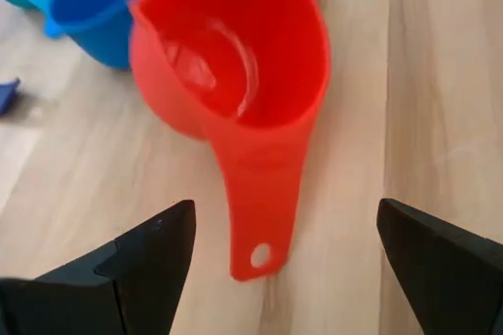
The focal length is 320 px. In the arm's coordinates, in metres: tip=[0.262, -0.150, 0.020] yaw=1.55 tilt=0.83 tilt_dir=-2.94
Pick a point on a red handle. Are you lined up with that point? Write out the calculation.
Red handle: pixel (257, 199)
Where the gripper would land if lowered straight down: (297, 240)
Offset right in the image ≈ -0.013 m
Offset up in the image ≈ 0.013 m
Image right, in the arm's axes = (cos(yaw), sin(yaw)) = (cos(1.55), sin(1.55)) = (0.021, 1.000)
Image up, in the arm's axes = (-sin(yaw), cos(yaw)) = (-1.000, 0.021)
Move = offset right * image right + offset up * image up = -0.013 * (0.021, 1.000) + 0.013 * (-1.000, 0.021) = (-0.013, -0.013) m
Goal = tip + move = (0.262, -0.150) + (-0.013, -0.013) = (0.249, -0.163) m
Length of the move = sqrt((-0.013)^2 + (-0.013)^2) = 0.018 m
Lined up (within 0.02 m)? 0.018 < 0.02, so yes
